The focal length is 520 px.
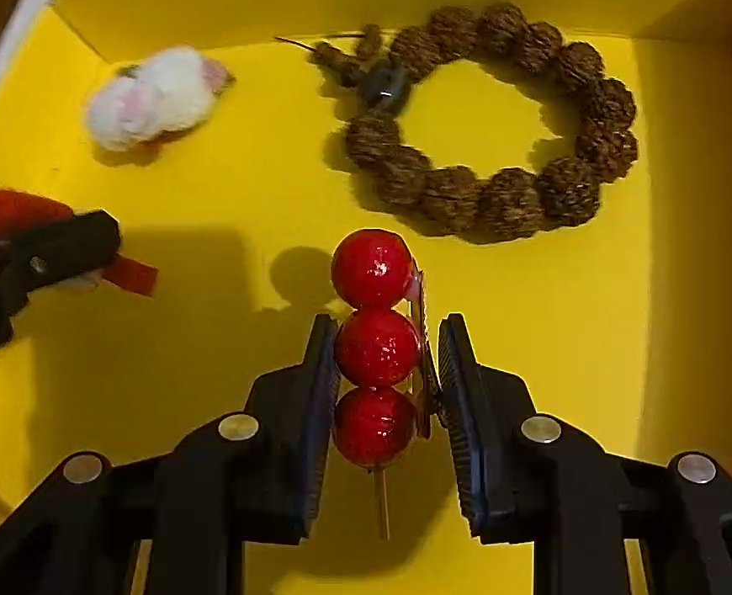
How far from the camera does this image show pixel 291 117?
19.3 cm

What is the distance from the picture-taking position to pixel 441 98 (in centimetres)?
17.5

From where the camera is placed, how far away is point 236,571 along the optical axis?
58 millimetres

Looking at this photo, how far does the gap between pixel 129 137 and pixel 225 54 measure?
70mm

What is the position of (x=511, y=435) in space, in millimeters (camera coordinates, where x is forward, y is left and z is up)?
(81, -23, -23)

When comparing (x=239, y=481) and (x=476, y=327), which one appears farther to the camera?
(x=476, y=327)

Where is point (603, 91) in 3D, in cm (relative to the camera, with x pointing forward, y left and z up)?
(13.9, -7.3, 6.1)

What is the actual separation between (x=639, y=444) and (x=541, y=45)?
0.130m

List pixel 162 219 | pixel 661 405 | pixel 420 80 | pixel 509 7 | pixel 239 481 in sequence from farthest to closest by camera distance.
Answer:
pixel 162 219 → pixel 420 80 → pixel 509 7 → pixel 661 405 → pixel 239 481

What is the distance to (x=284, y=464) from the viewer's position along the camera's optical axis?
0.078m

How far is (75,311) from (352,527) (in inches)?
5.75

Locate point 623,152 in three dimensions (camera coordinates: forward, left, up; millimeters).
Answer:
(133, -74, 39)

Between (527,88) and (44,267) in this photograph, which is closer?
(44,267)

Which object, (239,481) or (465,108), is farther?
(465,108)

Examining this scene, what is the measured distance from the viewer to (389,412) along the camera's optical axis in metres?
0.106

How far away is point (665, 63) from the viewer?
0.153m

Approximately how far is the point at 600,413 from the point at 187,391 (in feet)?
0.436

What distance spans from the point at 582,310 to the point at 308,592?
120mm

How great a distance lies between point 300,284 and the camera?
171mm

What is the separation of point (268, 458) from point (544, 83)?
6.01 inches

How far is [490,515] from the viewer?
2.70 inches

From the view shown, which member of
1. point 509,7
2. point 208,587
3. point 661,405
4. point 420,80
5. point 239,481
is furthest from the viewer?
point 420,80

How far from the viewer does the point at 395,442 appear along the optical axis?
106mm
